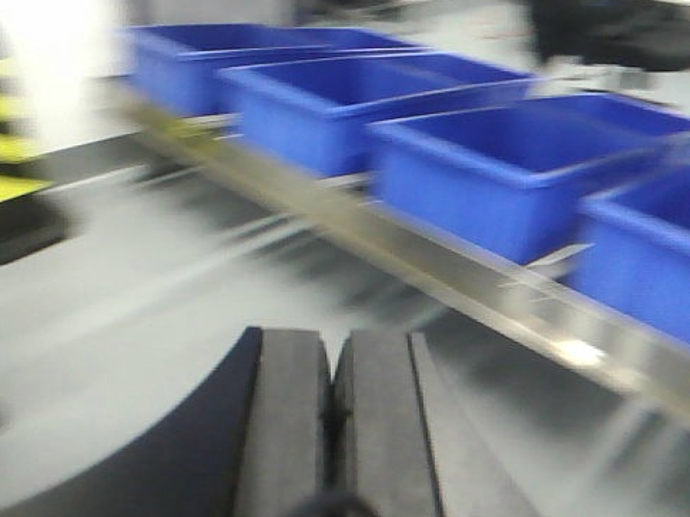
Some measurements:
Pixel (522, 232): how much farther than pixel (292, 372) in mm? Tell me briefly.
Roughly 939 millimetres.
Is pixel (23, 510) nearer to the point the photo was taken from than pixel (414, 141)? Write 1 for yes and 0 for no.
1
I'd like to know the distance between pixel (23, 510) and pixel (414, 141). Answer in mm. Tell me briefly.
Straight line: 1114 millimetres.
